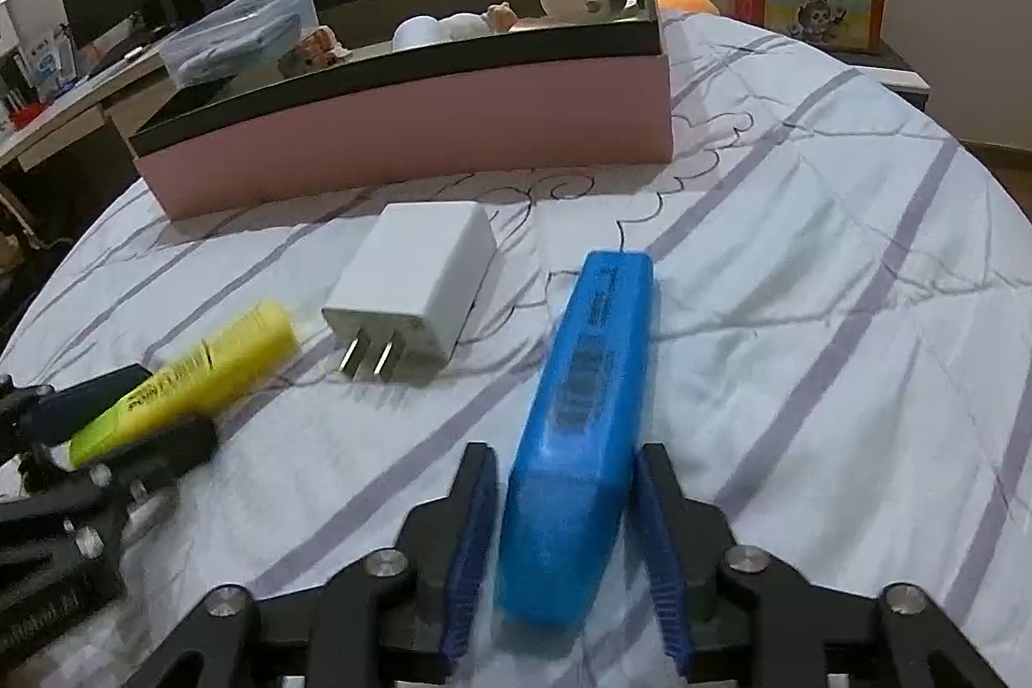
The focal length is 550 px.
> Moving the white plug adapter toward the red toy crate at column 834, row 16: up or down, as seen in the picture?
up
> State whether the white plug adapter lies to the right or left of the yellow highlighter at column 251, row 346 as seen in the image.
right
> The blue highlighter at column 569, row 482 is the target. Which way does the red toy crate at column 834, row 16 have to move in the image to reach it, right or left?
left
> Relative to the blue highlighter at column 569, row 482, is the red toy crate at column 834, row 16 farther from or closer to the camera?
farther
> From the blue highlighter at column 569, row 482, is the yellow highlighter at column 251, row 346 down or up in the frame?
up
